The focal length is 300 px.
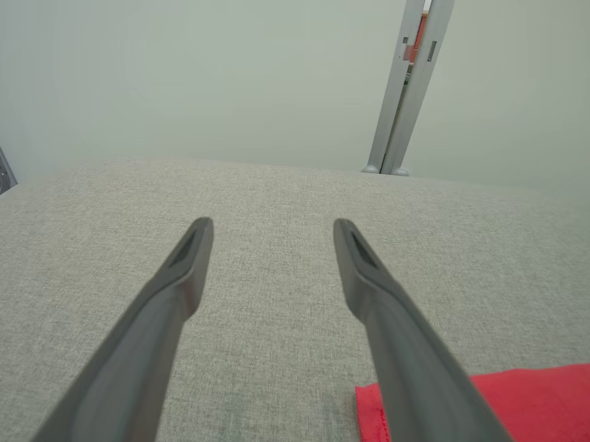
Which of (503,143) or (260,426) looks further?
(503,143)

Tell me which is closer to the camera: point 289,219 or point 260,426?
point 260,426

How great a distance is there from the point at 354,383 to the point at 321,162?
0.59m

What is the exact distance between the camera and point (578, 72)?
581mm

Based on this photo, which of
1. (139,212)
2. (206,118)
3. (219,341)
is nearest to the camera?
(219,341)

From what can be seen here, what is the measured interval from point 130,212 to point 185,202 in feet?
0.18

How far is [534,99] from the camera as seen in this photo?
2.019ft

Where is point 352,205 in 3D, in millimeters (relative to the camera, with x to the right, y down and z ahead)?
(60, -17, 320)

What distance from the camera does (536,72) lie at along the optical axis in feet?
1.92

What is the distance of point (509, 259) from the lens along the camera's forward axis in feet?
0.89

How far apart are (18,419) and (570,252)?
0.43m

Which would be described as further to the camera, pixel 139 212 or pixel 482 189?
pixel 482 189

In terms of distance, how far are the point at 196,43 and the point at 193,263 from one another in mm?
635

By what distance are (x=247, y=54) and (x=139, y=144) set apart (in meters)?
0.35

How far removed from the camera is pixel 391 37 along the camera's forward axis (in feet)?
1.82

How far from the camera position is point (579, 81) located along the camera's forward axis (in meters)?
0.59

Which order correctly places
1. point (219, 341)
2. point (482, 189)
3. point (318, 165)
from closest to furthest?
point (219, 341) → point (482, 189) → point (318, 165)

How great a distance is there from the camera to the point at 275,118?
2.141 ft

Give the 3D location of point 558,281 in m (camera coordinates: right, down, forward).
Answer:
(0.211, 0.049, 0.255)

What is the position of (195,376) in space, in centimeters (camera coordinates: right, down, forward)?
(-5.7, 8.9, 16.8)

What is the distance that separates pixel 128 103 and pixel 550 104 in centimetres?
89.8

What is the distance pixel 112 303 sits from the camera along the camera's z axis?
0.649ft

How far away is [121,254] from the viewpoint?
23.4 cm
